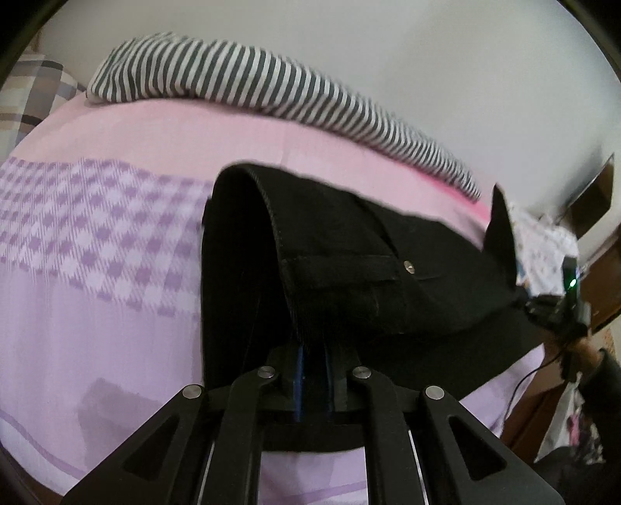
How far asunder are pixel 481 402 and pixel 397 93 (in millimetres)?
651

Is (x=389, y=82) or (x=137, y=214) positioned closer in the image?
(x=137, y=214)

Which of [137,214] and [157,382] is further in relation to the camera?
[137,214]

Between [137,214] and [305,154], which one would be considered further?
[305,154]

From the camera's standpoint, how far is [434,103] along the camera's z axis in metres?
0.475

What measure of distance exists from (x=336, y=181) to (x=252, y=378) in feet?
0.913

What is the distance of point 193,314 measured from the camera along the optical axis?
0.143m

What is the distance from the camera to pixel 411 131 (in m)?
0.439

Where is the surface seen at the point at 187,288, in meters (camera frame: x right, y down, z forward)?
(-0.086, 0.017, 0.150)

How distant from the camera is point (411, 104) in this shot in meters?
0.484

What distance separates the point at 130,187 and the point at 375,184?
0.328 m

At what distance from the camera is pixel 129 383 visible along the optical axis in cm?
9.9

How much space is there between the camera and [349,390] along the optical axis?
70 mm

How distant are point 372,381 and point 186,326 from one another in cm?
12.2

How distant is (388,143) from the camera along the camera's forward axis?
0.413 meters

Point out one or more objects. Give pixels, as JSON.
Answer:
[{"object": "black pants", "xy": [349, 272]}]

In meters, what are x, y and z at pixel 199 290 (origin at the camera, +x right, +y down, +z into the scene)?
(-0.078, 0.019, 0.154)

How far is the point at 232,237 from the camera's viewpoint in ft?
0.434
